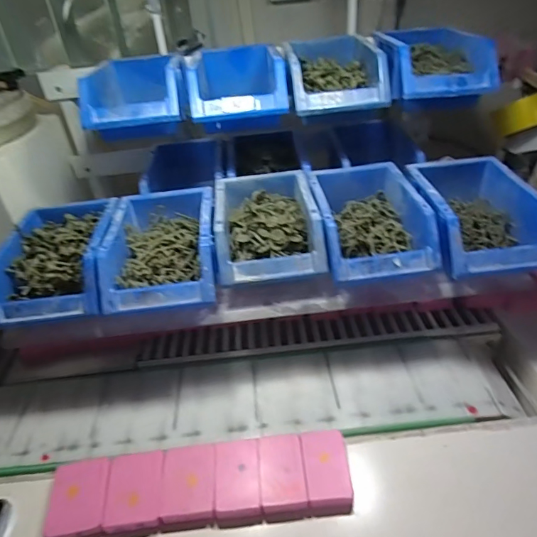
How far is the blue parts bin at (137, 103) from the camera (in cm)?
58.1
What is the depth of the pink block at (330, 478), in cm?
41.4
